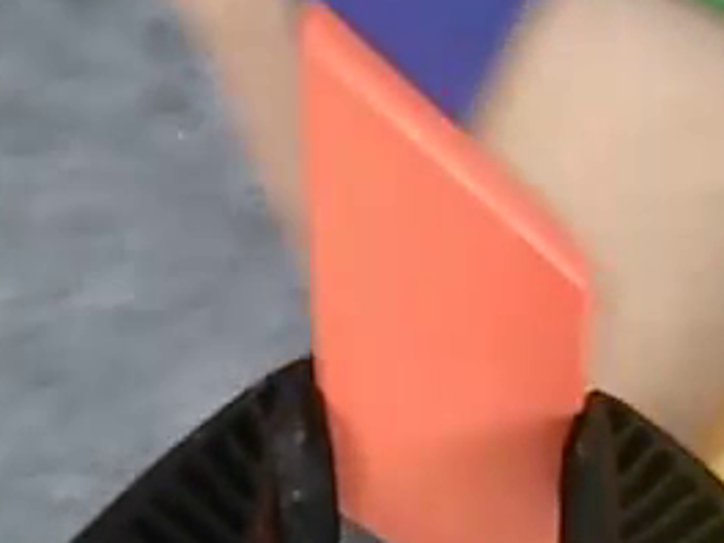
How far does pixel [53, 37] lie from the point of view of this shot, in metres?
Somewhere near 0.13 metres.
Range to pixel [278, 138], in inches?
Approximately 5 inches.
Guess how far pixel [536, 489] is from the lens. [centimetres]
That's 13 centimetres.
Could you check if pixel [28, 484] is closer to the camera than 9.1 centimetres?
No
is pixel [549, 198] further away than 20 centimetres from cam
No
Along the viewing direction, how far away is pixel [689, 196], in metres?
I'd estimate 0.13 metres.
